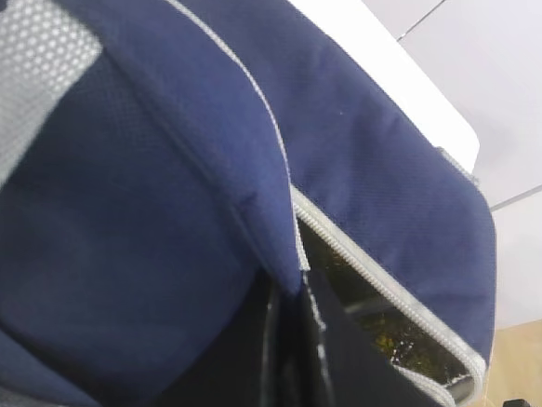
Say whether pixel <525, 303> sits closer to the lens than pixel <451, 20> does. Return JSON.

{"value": false}

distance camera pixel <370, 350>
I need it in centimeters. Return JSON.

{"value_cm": 8.6}

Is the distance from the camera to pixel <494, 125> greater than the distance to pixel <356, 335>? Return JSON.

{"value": true}

